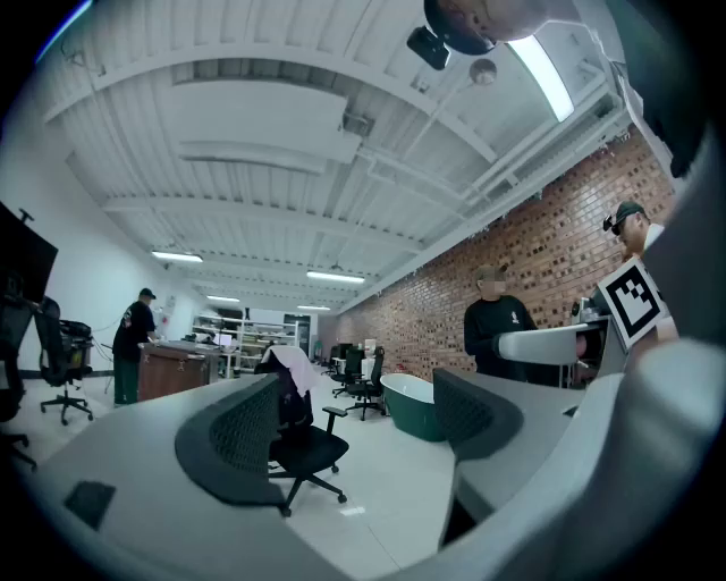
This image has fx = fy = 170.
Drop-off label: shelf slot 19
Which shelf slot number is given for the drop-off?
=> The drop-off is shelf slot 19.
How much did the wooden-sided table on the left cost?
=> I can't tell its price from the photo.
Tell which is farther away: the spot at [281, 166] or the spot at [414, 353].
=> spot at [414, 353]
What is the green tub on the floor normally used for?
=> A tub like that is normally used for bathing.
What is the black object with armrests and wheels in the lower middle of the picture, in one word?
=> Chair
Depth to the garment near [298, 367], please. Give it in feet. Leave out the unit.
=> 4.4
